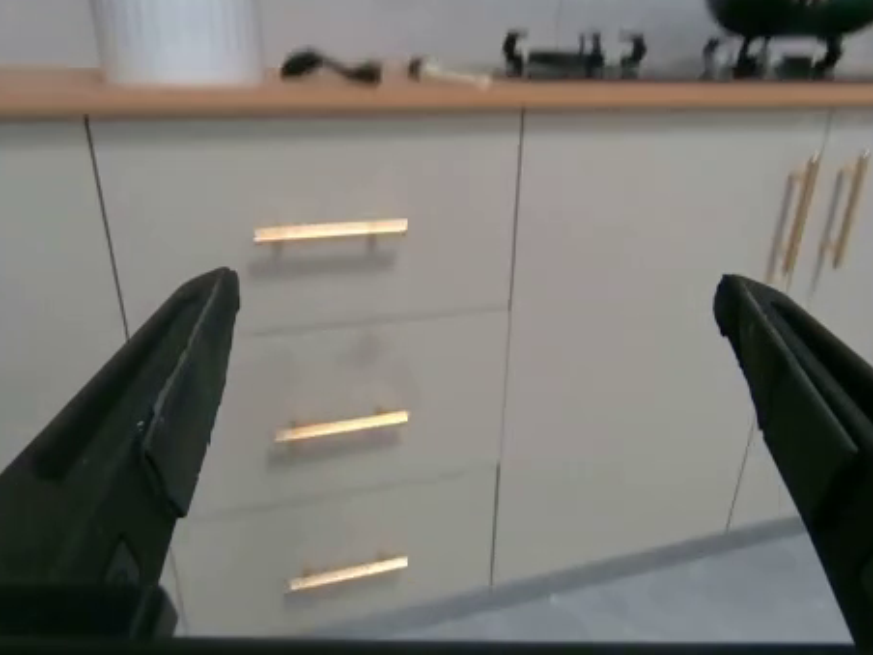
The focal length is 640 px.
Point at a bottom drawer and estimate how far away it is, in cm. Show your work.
Pixel: (290, 569)
Edge pixels: (182, 586), (491, 533)
Span in pixels = √((491 - 182)² + (586 - 533)²) = 314 px
Real span ≈ 36.4 cm
Distance = focal length × real span / span in pixels = 640 × 36.4 / 314 = 74.2 cm
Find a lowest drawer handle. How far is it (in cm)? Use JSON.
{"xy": [393, 565], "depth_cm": 76.2}
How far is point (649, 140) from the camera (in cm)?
62.7
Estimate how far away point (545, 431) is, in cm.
74.5
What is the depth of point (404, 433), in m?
0.687
